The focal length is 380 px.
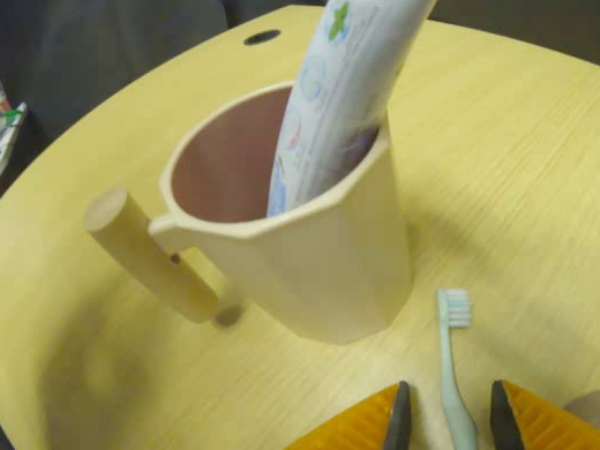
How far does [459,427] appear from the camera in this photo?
118 mm

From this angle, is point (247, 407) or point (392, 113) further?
point (392, 113)

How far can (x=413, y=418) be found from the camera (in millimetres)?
131

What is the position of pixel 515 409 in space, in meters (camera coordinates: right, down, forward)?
(0.066, 0.073, 0.096)

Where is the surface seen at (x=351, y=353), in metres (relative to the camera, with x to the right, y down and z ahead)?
(0.020, 0.066, 0.160)

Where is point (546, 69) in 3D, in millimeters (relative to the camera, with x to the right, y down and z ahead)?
(212, -171, 260)

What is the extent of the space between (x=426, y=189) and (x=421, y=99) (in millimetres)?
113

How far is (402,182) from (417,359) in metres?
0.12

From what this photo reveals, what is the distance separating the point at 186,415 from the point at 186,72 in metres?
0.47

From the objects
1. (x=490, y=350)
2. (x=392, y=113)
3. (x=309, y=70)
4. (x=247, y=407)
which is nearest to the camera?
(x=309, y=70)

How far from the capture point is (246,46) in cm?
46.5

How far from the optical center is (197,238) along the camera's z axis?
10.4cm

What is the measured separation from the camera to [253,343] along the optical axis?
0.18m

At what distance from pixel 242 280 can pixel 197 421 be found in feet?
0.36

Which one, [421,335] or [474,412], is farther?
[421,335]

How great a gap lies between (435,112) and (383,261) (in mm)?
182

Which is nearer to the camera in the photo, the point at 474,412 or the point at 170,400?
the point at 474,412

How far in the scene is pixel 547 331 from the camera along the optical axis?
13.0 cm

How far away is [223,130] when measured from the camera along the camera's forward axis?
0.14 m

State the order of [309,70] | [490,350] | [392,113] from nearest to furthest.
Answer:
[309,70], [490,350], [392,113]

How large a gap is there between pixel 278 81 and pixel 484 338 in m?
0.33

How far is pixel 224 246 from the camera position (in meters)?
0.10

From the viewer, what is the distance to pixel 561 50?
27.3cm
